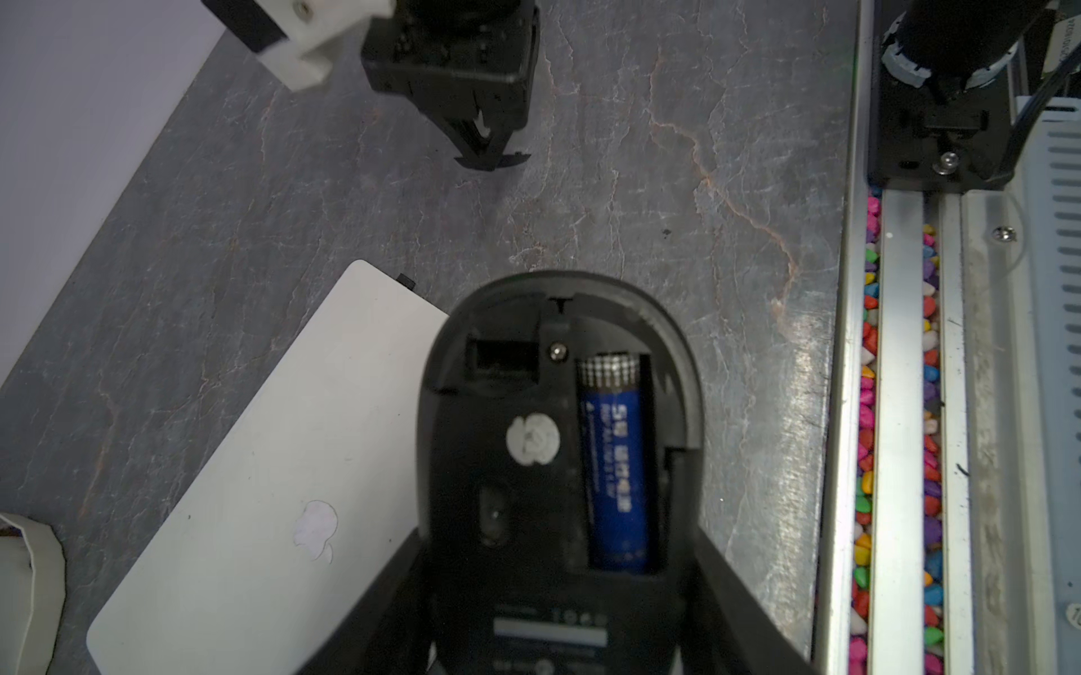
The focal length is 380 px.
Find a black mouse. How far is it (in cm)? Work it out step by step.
Location: (556, 374)
Edges: (417, 472), (701, 472)
Size in the image = 701 − 417 = 284 px
Physical size ≈ 5.4 cm
Distance = focal length × physical size / size in the image = 380 × 5.4 / 284 = 7.2 cm
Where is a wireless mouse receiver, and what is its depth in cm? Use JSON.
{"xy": [407, 282], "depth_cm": 29.9}
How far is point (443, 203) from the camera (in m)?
0.319
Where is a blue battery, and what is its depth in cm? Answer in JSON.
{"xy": [617, 462], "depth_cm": 7.1}
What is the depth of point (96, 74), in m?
0.418
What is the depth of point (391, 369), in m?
0.277
